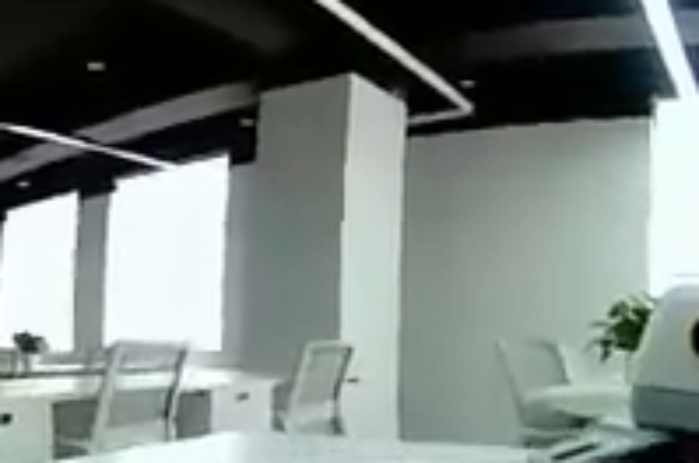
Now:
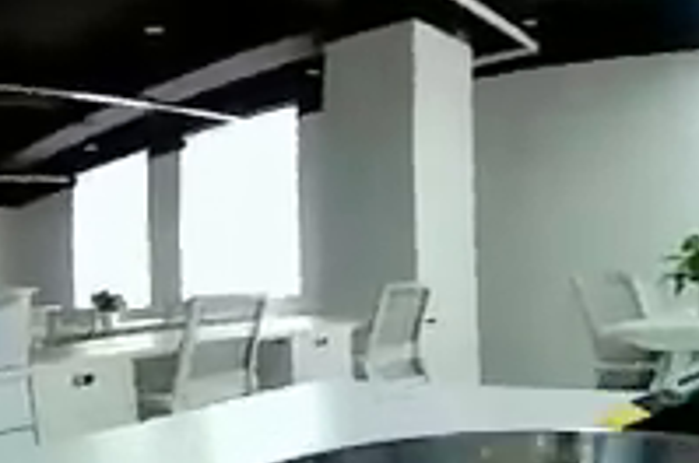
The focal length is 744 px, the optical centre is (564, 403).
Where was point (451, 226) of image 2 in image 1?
[376, 285]
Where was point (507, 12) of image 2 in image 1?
[444, 72]
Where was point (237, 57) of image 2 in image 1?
[174, 101]
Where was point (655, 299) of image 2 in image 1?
[580, 366]
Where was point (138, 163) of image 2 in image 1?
[68, 204]
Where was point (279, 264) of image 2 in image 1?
[201, 315]
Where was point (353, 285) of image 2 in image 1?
[274, 342]
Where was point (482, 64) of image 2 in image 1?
[417, 123]
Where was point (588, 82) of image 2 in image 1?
[521, 145]
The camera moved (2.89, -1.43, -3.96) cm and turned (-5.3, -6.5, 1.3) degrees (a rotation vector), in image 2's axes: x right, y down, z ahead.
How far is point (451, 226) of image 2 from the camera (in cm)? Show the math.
In image 1: (376, 285)
Lens distortion: small
With the camera's turn undone = (376, 285) rotated by (5.3, 6.5, -1.3) degrees = (458, 220)
Parallax in x = 458 − 451 = 7 px, too small to triangulate
Depth ≈ 454.0 cm
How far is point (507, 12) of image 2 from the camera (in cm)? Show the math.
In image 1: (444, 72)
Lens distortion: too large to triangulate
Depth ≈ 427.4 cm
